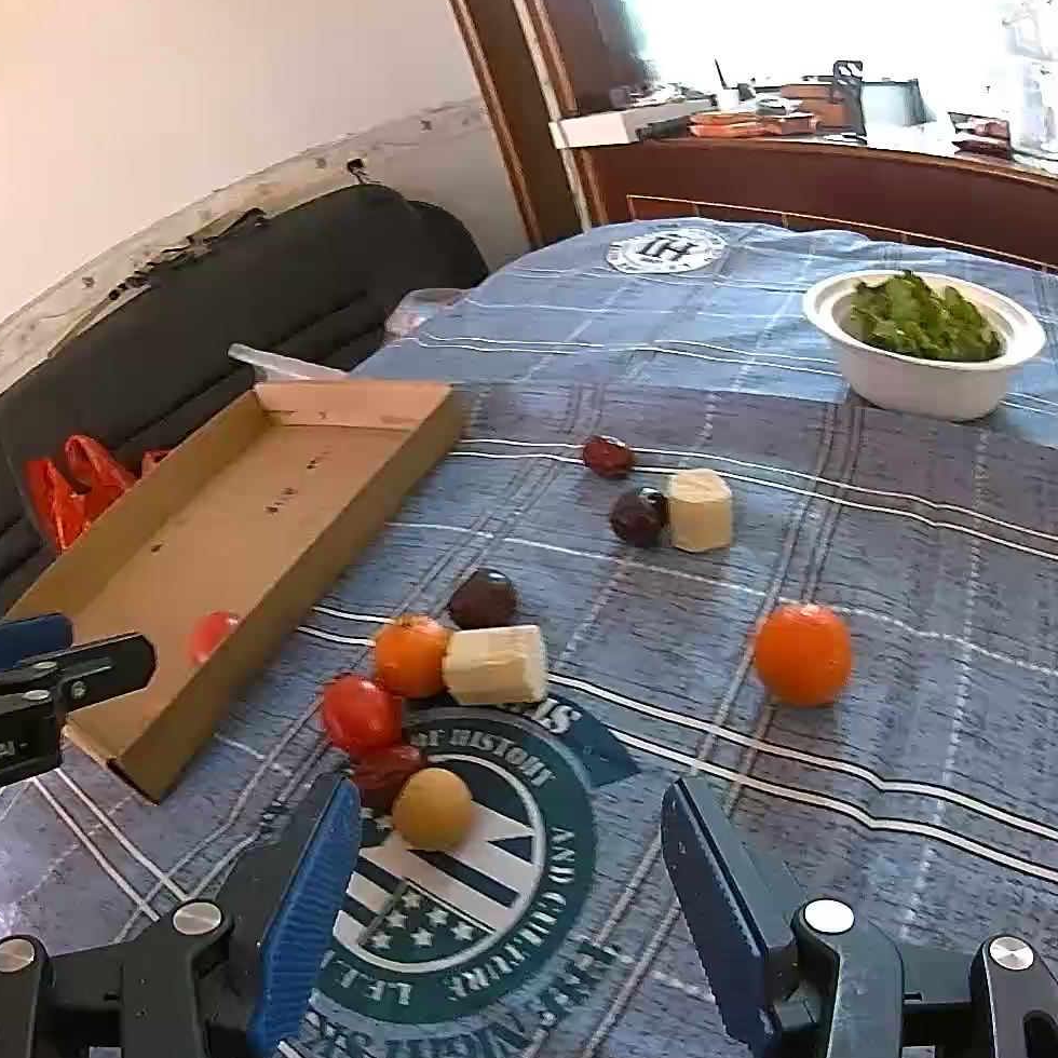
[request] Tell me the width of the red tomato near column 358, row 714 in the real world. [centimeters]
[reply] Approximately 3.1 centimeters.
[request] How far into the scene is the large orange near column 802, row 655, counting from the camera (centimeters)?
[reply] Approximately 20.4 centimeters.
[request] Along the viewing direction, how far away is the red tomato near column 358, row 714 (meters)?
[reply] Approximately 0.243 meters.
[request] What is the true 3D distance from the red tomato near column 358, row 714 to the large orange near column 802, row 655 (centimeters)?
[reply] Approximately 16.0 centimeters.
